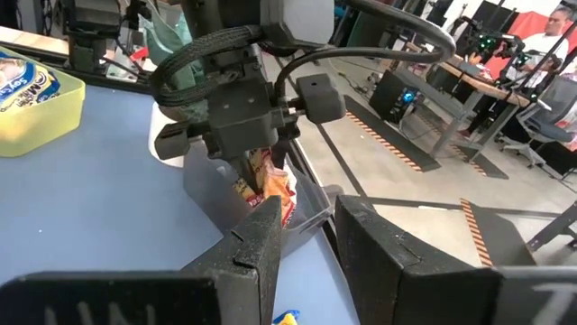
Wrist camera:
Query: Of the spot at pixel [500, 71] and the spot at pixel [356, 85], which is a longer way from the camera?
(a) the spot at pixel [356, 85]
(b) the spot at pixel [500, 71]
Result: (a)
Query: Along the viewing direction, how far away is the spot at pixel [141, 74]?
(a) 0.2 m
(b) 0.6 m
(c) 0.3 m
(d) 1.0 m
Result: (b)
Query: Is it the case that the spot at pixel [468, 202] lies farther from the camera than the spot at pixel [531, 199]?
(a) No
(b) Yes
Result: (a)
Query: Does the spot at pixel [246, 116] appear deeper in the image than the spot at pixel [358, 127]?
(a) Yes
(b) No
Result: (b)
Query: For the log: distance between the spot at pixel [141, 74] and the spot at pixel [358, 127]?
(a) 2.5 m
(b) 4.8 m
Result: (a)
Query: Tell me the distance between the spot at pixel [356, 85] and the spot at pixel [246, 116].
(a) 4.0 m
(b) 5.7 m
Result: (a)
